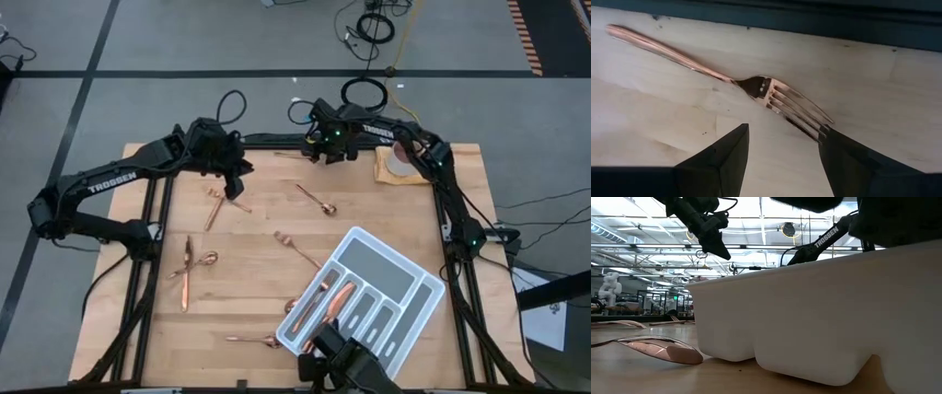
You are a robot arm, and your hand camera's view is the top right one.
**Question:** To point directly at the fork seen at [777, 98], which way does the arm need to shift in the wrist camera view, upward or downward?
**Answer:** Up

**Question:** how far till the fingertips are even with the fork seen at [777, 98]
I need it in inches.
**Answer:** 0.5 inches

